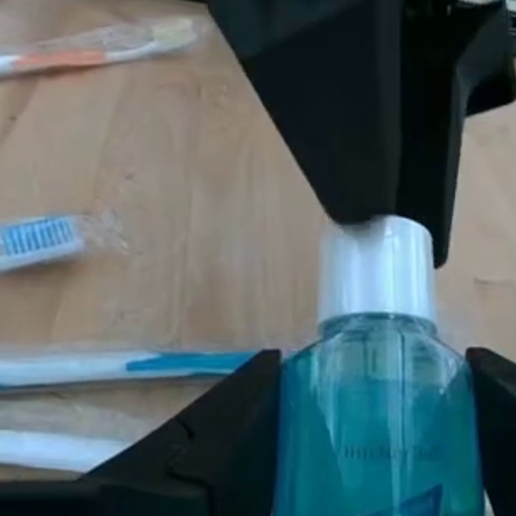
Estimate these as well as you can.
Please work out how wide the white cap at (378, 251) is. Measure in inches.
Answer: The width across the white cap at (378, 251) works out to 0.8 in.
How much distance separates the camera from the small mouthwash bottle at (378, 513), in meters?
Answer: From where the picture was taken, the small mouthwash bottle at (378, 513) is about 0.082 m away.
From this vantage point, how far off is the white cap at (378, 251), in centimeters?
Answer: From the viewpoint of this photo, the white cap at (378, 251) is 9.8 cm away.
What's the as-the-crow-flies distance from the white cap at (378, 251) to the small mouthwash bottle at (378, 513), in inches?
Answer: The distance of the white cap at (378, 251) from the small mouthwash bottle at (378, 513) is about 1.7 in.
